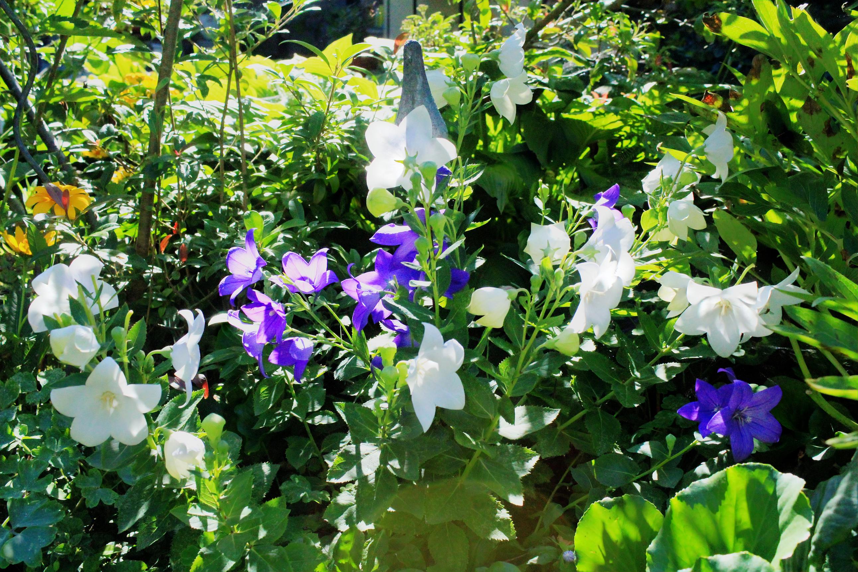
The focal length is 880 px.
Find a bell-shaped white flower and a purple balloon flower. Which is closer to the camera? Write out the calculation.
Bell-shaped white flower: pixel (107, 406), depth ≈ 50.4 cm
Purple balloon flower: pixel (748, 418), depth ≈ 62.2 cm
Comparison: 50.4 < 62.2
Closer to the camera: bell-shaped white flower
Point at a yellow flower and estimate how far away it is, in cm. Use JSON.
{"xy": [59, 200], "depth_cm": 76.7}
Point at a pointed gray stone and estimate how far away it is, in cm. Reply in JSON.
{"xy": [418, 89], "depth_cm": 66.0}
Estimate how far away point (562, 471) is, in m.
0.750
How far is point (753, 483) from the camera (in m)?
0.536
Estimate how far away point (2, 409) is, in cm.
62.0
